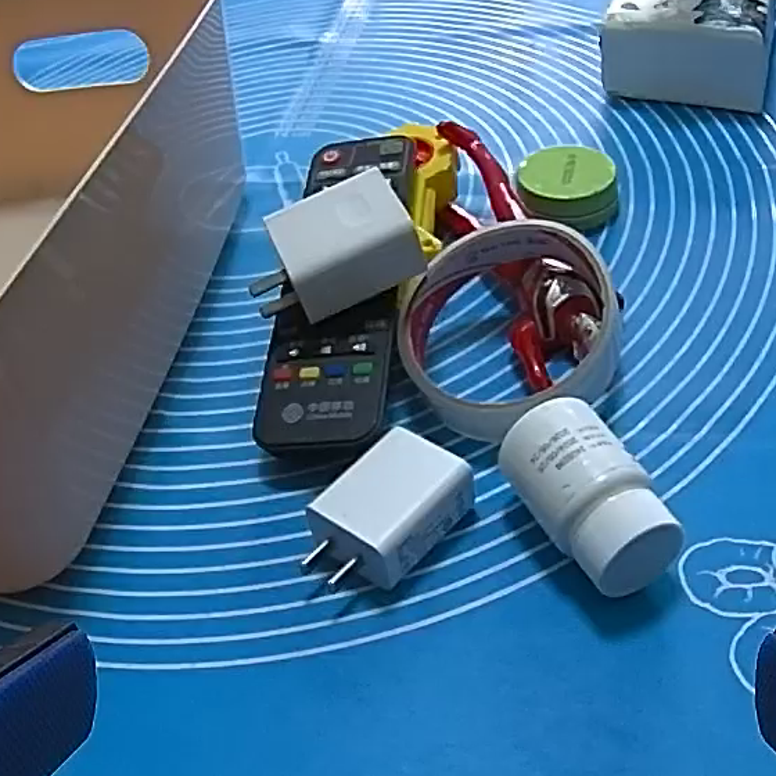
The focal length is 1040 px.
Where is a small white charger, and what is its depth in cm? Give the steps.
Pixel: (390, 510)
Edge pixels: (339, 557), (446, 450)
Span in the image = √((446 − 339)² + (557 − 450)²) = 151 px
Real span ≈ 5.1 cm
Depth = focal length × real span ÷ span in the image = 1040 × 5.1 ÷ 151 = 35.1 cm
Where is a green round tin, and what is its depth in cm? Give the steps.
Pixel: (570, 186)
Edge pixels: (517, 189), (618, 189)
Span in the image = 618 − 517 = 101 px
Real span ≈ 4.7 cm
Depth = focal length × real span ÷ span in the image = 1040 × 4.7 ÷ 101 = 48.4 cm
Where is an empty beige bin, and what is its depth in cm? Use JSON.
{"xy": [3, 198], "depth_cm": 53.8}
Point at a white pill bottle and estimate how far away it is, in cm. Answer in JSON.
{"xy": [585, 481], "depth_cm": 31.9}
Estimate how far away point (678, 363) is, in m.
0.41
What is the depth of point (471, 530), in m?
0.35
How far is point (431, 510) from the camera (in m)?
0.34
